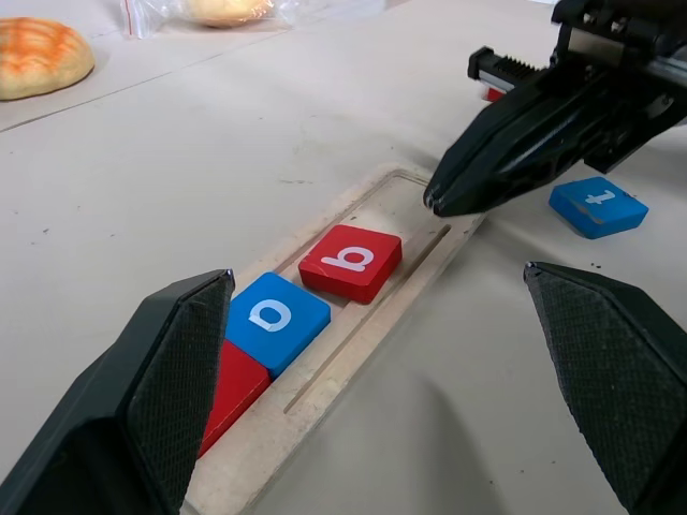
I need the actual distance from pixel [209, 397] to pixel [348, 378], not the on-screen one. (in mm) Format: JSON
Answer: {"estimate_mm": 53}
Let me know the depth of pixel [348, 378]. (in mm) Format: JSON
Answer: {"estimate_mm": 130}
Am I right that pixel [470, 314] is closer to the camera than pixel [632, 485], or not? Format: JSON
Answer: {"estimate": false}
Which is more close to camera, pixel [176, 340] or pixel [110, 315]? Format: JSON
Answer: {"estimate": "pixel [176, 340]"}
